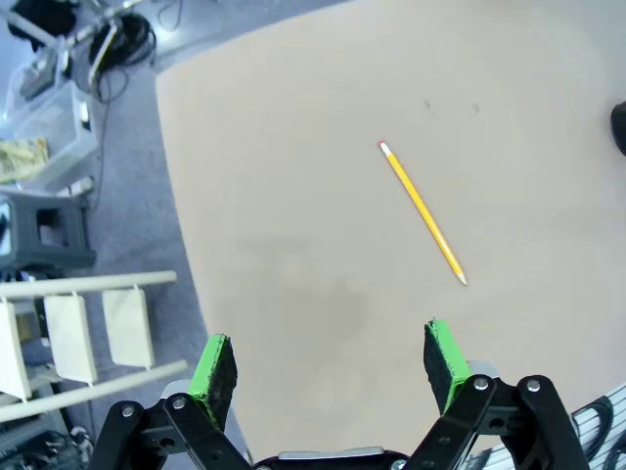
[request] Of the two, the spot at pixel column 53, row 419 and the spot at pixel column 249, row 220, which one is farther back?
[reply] spot at pixel column 53, row 419
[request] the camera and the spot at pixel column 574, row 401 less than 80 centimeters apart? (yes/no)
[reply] Yes
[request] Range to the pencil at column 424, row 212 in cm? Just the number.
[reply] 36.5
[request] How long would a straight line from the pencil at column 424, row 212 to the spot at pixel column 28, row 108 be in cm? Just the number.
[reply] 221.7
